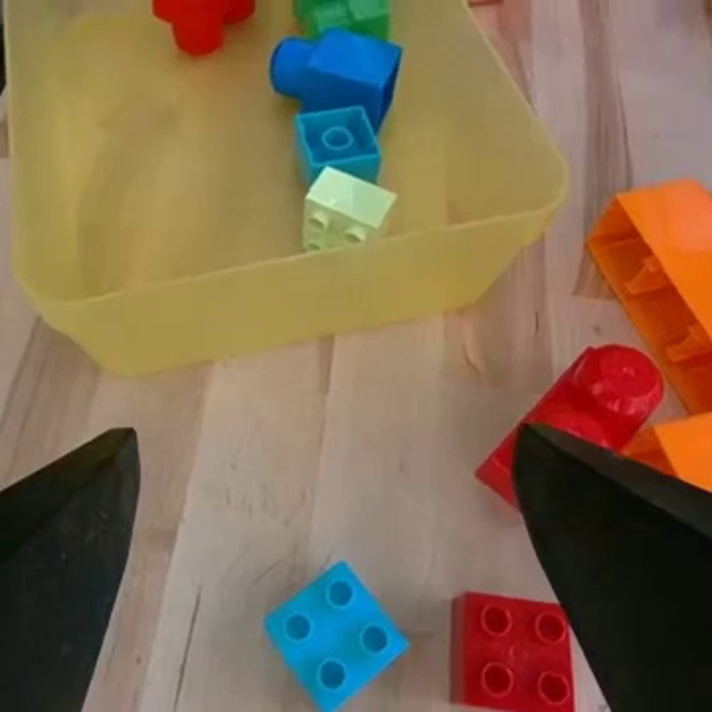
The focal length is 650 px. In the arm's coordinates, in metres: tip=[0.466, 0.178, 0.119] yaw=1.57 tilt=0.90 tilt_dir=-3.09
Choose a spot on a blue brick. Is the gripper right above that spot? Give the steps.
Blue brick: at (331, 631)
Where the gripper would land: (335, 582)
Gap right in the image ≈ -0.001 m
Gap up in the image ≈ -0.014 m
Image right, in the arm's axes = (cos(yaw), sin(yaw)) = (cos(1.57), sin(1.57)) = (0.001, 1.000)
Image up, in the arm's axes = (-sin(yaw), cos(yaw)) = (-1.000, 0.001)
Move = gap right × image right + gap up × image up = -0.001 × (0.001, 1.000) + (-0.014) × (-1.000, 0.001) = (0.014, -0.001) m
Target = tip + move = (0.466, 0.178) + (0.014, -0.001) = (0.480, 0.177) m
Distance to move = √(0.014² + (-0.001)²) = 0.014 m
Lined up (within 0.02 m)? 0.014 < 0.02, so yes
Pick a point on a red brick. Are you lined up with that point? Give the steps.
Red brick: at (509, 649)
Where the gripper would land: (335, 582)
Gap right in the image ≈ 0.051 m
Gap up in the image ≈ -0.019 m
Image right, in the arm's axes = (cos(yaw), sin(yaw)) = (cos(1.57), sin(1.57)) = (0.001, 1.000)
Image up, in the arm's axes = (-sin(yaw), cos(yaw)) = (-1.000, 0.001)
Move = gap right × image right + gap up × image up = 0.051 × (0.001, 1.000) + (-0.019) × (-1.000, 0.001) = (0.019, 0.051) m
Target = tip + move = (0.466, 0.178) + (0.019, 0.051) = (0.485, 0.229) m
Distance to move = √(0.019² + 0.051²) = 0.054 m
Lined up (within 0.02 m)? 0.054 ≥ 0.02, so no
